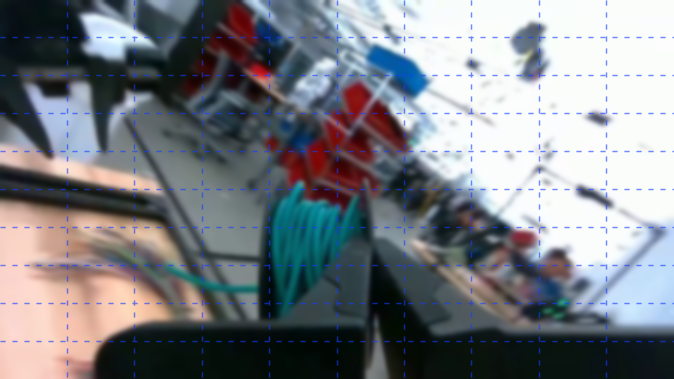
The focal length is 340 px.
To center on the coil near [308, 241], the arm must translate left.
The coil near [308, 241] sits 106 millimetres from the camera.
